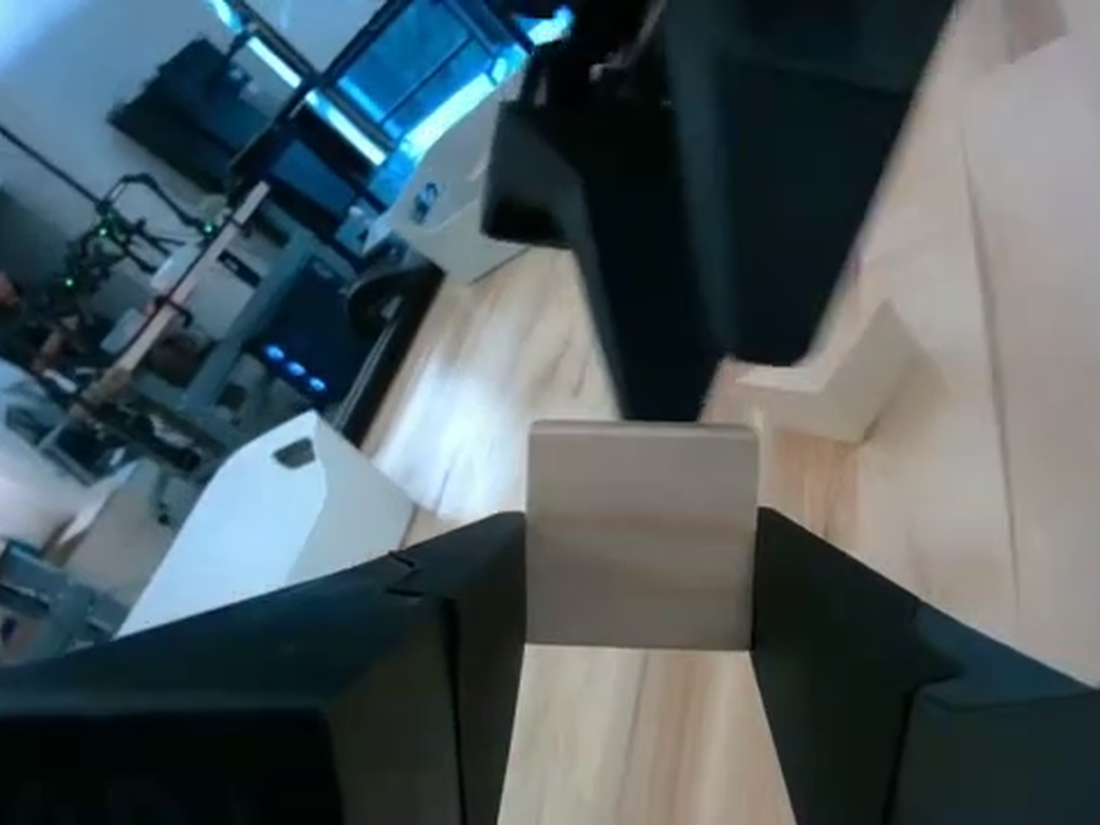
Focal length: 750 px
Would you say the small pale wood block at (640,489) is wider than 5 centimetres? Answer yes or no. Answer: No.
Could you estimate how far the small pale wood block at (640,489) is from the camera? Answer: 9.8 centimetres.
